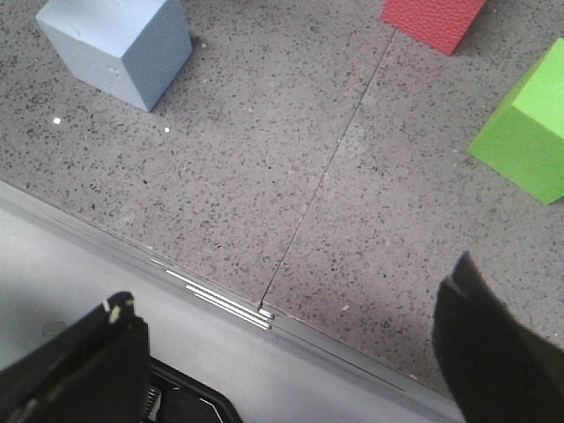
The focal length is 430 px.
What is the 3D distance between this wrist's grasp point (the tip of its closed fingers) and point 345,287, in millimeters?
153

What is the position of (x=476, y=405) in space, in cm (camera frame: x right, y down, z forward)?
(4.3, 4.4, 9.5)

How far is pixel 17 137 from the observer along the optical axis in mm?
288

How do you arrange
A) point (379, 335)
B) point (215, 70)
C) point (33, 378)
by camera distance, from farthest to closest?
1. point (215, 70)
2. point (379, 335)
3. point (33, 378)

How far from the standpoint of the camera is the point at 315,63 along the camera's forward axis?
0.316m

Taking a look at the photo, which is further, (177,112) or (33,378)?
(177,112)

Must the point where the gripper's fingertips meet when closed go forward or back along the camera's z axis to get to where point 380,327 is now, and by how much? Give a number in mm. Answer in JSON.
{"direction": "forward", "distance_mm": 140}

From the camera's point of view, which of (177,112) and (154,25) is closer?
(154,25)

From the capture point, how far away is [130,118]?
0.296 m

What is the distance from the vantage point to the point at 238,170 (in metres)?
0.286

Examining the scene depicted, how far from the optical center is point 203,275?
26.2 centimetres

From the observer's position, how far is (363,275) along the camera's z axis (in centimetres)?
26.6

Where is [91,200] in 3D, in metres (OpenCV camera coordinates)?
(-0.119, -0.001, 0.276)

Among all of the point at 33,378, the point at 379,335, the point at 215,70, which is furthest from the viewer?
the point at 215,70

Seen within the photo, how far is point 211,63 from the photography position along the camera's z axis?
0.313 meters

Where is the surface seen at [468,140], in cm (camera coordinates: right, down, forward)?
(13.0, -4.2, 30.0)

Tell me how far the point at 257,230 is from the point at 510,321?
0.193 m

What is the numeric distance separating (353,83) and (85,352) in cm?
26.9

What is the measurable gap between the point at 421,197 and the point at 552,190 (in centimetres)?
7.8

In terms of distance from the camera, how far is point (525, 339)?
0.083 m

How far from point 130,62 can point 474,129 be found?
0.228 metres

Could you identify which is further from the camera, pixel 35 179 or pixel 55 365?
pixel 35 179

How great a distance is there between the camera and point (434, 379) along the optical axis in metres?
0.248

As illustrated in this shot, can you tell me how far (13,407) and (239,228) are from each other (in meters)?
0.207

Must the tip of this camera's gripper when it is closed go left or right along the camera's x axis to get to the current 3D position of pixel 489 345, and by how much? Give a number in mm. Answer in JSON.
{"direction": "right", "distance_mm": 39}

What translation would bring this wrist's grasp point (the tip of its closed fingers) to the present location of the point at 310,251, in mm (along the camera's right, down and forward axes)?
(16, -1, 153)

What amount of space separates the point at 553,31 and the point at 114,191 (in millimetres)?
343
